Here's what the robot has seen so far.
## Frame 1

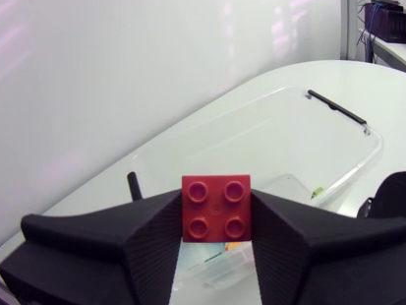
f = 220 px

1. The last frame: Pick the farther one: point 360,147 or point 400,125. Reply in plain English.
Point 400,125 is the more distant one.
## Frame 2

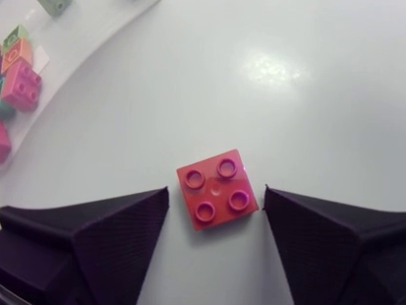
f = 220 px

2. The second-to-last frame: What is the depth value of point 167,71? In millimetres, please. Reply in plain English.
Roughly 565 millimeters from the viewpoint.
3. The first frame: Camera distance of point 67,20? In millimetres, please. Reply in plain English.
350 millimeters or so.
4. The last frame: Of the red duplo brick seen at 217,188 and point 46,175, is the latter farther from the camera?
Yep
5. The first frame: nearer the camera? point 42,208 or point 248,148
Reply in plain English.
Point 248,148, I think.
